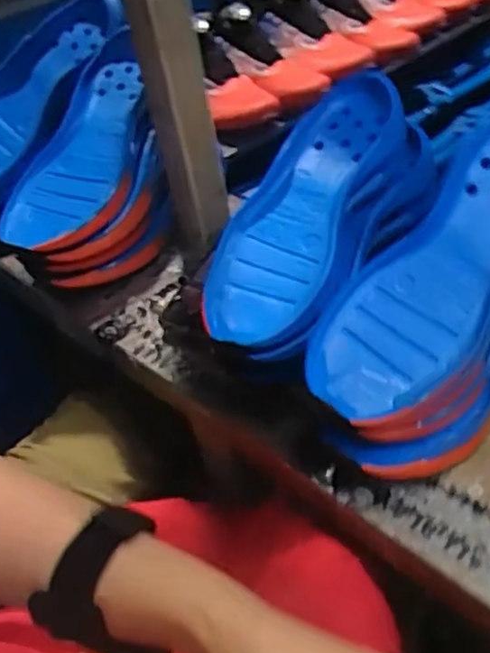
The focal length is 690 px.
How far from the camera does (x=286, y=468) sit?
20.61 inches

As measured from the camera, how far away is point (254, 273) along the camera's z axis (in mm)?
535

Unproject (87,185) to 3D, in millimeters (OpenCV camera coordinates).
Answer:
(-145, -132, 692)

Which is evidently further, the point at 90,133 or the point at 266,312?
the point at 90,133

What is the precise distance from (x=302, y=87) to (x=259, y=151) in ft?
0.37

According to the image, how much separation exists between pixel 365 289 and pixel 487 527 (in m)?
0.18

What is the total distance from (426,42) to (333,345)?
2.637ft

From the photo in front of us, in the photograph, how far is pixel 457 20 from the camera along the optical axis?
1.10 meters

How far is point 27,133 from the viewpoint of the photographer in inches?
31.15

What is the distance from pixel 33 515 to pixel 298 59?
2.699ft

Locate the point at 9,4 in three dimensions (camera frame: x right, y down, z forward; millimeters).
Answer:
(-490, -686, 1610)

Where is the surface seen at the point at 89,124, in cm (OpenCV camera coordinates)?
(-14.9, -19.9, 72.8)

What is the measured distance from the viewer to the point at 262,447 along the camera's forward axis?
1.761 ft

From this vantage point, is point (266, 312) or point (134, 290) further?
point (134, 290)

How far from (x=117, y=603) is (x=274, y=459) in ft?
0.76

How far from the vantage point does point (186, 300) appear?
0.65m

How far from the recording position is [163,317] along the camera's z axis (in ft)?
2.14

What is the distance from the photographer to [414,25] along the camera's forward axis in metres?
1.05

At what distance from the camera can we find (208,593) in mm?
311

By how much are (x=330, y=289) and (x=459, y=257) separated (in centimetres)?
9.4
